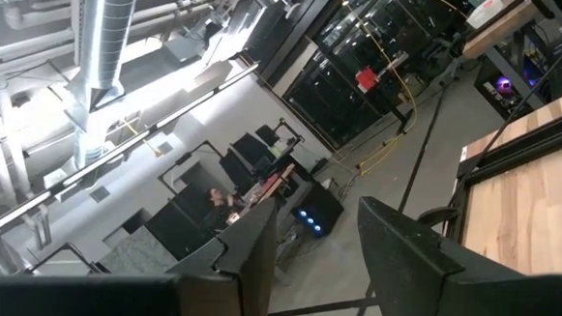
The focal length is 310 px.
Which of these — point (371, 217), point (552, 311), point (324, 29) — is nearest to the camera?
point (552, 311)

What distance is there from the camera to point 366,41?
4.413 metres

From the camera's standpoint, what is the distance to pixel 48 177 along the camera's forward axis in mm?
4262

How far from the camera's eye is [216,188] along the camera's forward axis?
422.9cm

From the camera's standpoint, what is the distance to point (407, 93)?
4427mm

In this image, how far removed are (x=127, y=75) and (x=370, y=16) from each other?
3207 millimetres

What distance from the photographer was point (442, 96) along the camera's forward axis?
13.834 ft

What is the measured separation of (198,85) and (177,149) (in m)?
1.048

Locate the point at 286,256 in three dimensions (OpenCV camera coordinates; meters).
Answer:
(0.076, 1.222, 3.885)

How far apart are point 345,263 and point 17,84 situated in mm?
3399

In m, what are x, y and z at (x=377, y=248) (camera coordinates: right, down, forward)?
(0.027, 0.026, 0.087)

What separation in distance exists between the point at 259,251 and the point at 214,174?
434.6 cm

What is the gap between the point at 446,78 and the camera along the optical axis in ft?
13.625

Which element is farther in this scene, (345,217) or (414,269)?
(345,217)

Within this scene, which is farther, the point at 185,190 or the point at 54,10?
the point at 185,190

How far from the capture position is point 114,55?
2.704 m

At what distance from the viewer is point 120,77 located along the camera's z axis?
3462 mm

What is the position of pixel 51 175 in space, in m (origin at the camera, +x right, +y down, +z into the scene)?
(-3.061, 0.233, 4.273)

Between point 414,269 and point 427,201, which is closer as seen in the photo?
point 414,269

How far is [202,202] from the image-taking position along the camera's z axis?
412.2cm

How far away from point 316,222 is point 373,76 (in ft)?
7.307

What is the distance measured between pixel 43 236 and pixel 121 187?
1319mm

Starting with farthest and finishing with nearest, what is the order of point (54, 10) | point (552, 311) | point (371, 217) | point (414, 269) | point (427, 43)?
point (427, 43)
point (54, 10)
point (371, 217)
point (414, 269)
point (552, 311)
